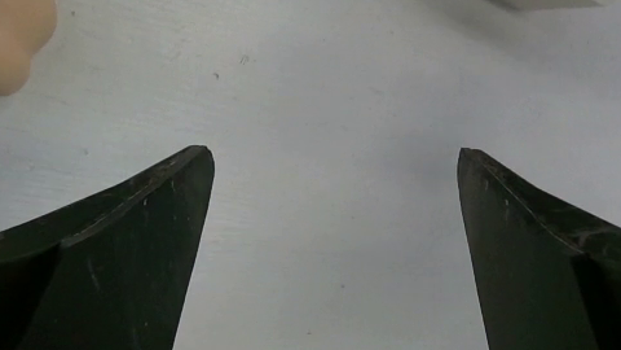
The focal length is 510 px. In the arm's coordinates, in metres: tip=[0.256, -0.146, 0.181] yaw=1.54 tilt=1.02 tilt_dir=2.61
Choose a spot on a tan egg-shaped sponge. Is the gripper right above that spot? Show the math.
Tan egg-shaped sponge: pixel (5, 21)
Where the gripper would land: (161, 121)
Gap right in the image ≈ -0.071 m
Gap up in the image ≈ 0.047 m
Image right, in the arm's axes = (cos(yaw), sin(yaw)) = (cos(1.54), sin(1.54)) = (0.031, 1.000)
Image up, in the arm's axes = (-sin(yaw), cos(yaw)) = (-1.000, 0.031)
Move = gap right × image right + gap up × image up = -0.071 × (0.031, 1.000) + 0.047 × (-1.000, 0.031) = (-0.049, -0.070) m
Goal = tip + move = (0.256, -0.146) + (-0.049, -0.070) = (0.207, -0.216) m
Distance to move = √((-0.049)² + (-0.070)²) = 0.085 m
Lined up (within 0.02 m)? 0.085 ≥ 0.02, so no
